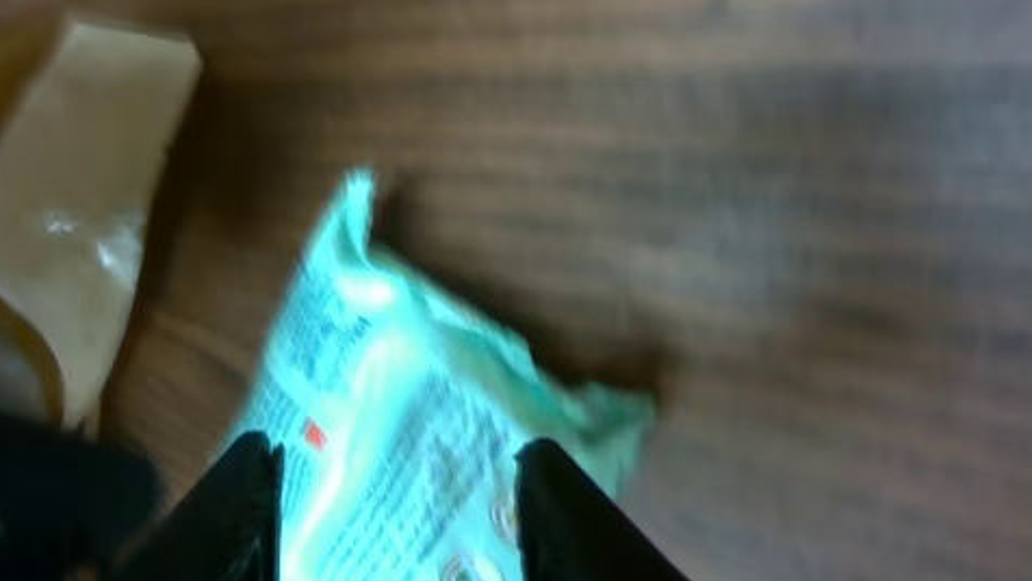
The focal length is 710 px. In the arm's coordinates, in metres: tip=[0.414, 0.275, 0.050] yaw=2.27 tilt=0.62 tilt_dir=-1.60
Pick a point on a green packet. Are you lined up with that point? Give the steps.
Green packet: pixel (404, 397)
Spot straight below the gripper: (527, 391)
Error right in the image ≈ -0.024 m
Error up in the image ≈ -0.003 m
Image right, in the arm's axes = (cos(yaw), sin(yaw)) = (cos(2.27), sin(2.27)) = (-0.644, 0.765)
Image up, in the arm's axes = (-sin(yaw), cos(yaw)) = (-0.765, -0.644)
Move = error right × image right + error up × image up = -0.024 × (-0.644, 0.765) + (-0.003) × (-0.765, -0.644) = (0.018, -0.016) m
Target = tip + move = (0.414, 0.275) + (0.018, -0.016) = (0.432, 0.259) m
Length of the move = √(0.018² + (-0.016)²) = 0.024 m
Lined up (within 0.02 m)? 0.024 ≥ 0.02, so no
